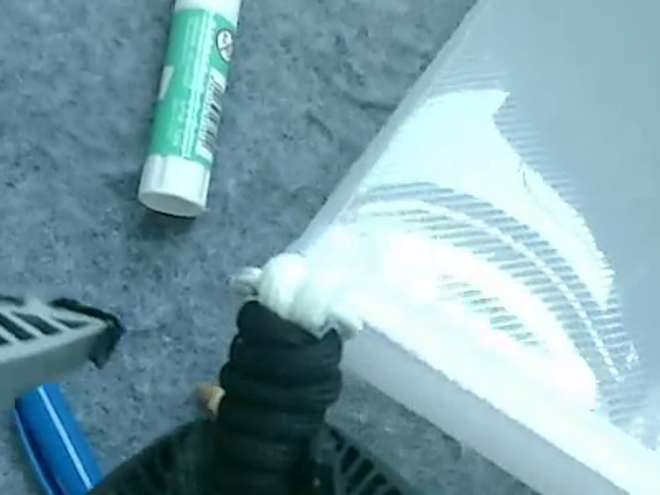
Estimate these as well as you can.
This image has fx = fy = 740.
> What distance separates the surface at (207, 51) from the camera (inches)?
Measured from the camera, the surface at (207, 51) is 8.9 in away.
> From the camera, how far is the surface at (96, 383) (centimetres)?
Looking through the camera, the surface at (96, 383) is about 21.4 cm away.
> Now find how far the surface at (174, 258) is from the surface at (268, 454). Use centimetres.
Measured point to point, the surface at (268, 454) and the surface at (174, 258) are 11.6 cm apart.
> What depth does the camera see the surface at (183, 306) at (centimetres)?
The distance between the lens and the surface at (183, 306) is 22.1 cm.
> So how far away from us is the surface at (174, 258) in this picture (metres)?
The surface at (174, 258) appears at a camera distance of 0.225 m.
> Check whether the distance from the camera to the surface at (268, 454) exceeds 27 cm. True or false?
false
